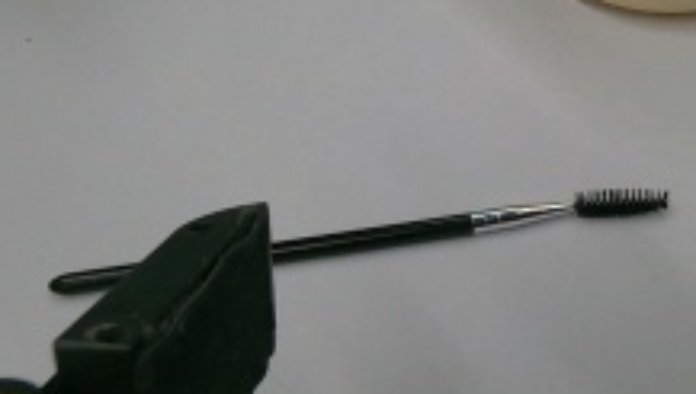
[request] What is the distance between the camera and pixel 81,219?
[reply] 22.0 centimetres.
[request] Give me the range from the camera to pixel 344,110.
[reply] 23.4 centimetres.
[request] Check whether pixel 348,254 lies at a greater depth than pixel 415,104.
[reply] No.
